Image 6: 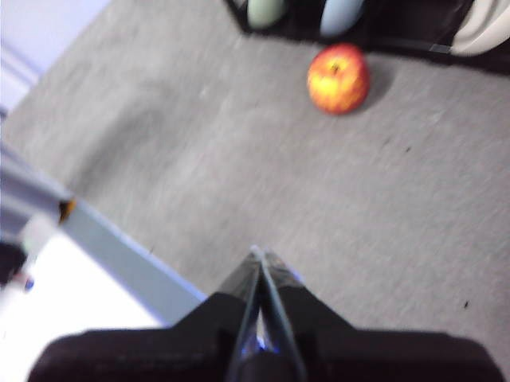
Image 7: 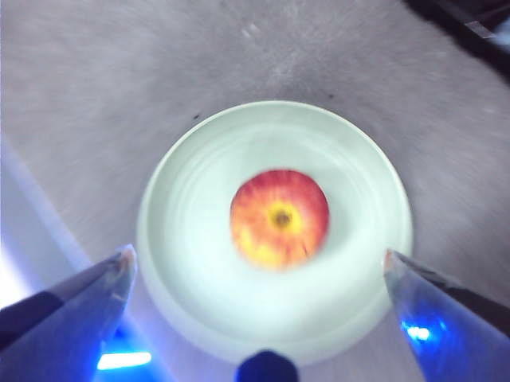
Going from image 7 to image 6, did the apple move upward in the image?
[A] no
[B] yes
B
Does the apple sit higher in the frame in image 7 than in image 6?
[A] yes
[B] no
B
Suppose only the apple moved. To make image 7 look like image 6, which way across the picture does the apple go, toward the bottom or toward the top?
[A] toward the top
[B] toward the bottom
A
